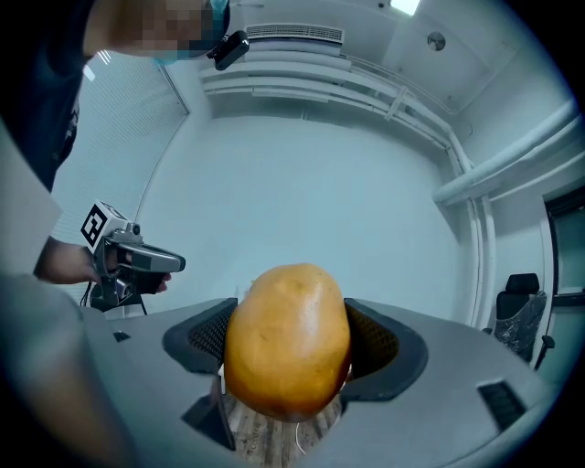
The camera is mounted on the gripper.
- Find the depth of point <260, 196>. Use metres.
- Roughly 1.094 m.
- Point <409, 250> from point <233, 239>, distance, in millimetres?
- It's about 1571 mm.
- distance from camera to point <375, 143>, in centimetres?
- Estimated at 130.8 cm.
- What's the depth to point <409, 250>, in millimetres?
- Approximately 1067 mm.
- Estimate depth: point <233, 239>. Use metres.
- The camera is 1.006 m from point <233, 239>.
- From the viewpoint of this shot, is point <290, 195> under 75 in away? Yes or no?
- Yes
